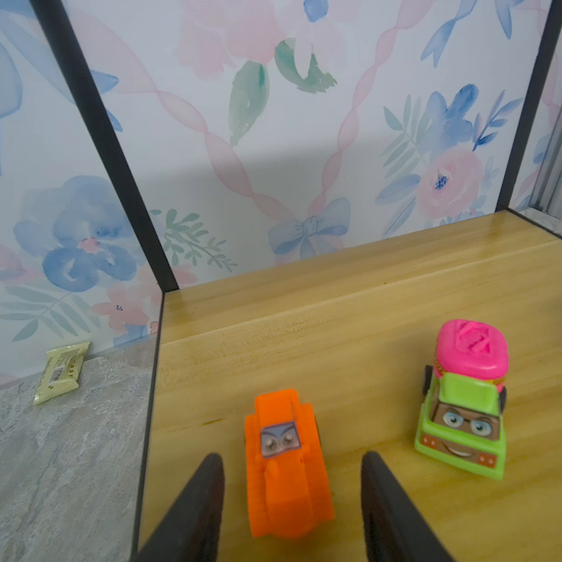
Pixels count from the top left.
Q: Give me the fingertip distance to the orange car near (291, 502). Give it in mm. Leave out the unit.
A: 16
